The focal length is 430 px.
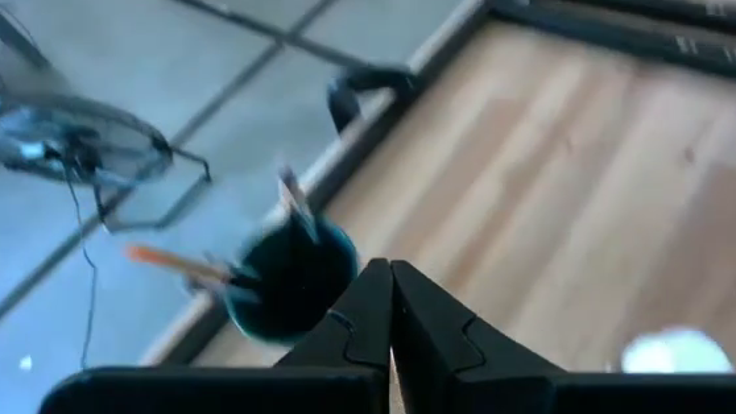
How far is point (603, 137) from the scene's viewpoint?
377 mm

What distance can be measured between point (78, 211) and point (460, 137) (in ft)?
5.848

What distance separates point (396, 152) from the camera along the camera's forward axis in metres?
0.414

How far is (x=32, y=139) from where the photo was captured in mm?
1173

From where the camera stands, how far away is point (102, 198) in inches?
65.51

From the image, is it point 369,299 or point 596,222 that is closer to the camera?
point 369,299

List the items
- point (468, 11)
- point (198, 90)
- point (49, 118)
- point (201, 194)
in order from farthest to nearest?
point (198, 90), point (201, 194), point (49, 118), point (468, 11)

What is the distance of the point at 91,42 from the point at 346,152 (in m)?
2.607

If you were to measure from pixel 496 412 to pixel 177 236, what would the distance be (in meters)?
1.601

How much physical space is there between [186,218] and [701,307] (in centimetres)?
151.4

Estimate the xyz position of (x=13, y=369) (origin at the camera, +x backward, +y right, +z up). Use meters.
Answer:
(-1.339, -1.172, -0.539)

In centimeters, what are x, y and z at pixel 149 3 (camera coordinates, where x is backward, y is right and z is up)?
(-242.0, -126.9, 118.3)

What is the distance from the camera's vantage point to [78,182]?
4.477ft

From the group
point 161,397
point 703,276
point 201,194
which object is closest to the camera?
point 161,397

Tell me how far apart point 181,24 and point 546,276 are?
7.998 feet

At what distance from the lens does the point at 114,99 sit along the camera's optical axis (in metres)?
1.996

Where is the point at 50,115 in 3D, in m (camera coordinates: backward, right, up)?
(-1.155, -0.893, 0.258)

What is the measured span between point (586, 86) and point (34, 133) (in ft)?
4.558

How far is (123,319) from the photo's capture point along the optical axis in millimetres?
1356

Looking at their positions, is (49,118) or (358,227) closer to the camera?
(358,227)

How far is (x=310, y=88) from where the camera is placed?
1.752m

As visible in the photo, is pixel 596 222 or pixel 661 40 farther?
pixel 661 40

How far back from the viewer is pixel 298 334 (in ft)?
0.810
